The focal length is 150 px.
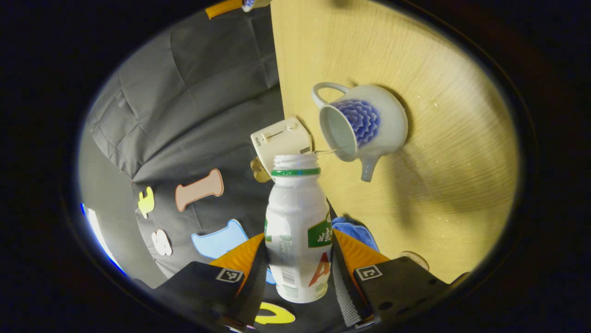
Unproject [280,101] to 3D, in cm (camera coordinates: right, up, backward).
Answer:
(-9.6, 40.6, -70.2)

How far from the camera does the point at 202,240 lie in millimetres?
506

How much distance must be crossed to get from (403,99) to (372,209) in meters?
0.273

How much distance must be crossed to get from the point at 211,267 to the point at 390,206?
286 millimetres

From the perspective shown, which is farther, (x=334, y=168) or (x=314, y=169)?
(x=334, y=168)

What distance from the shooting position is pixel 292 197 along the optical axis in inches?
3.86

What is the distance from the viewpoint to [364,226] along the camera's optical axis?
381 millimetres

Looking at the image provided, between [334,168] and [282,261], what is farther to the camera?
[334,168]

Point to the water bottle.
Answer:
[298,231]

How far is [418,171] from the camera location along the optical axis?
0.148 m

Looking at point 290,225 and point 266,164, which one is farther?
point 266,164

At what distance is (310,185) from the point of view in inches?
4.05

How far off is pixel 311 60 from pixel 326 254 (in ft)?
1.112

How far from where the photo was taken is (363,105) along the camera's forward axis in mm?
129

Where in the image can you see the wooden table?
(452, 152)

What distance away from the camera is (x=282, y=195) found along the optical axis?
0.330 feet

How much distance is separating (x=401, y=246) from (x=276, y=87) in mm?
877

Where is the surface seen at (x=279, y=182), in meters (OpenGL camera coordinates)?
(-0.014, -0.011, -0.104)

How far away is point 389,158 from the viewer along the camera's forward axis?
7.73 inches
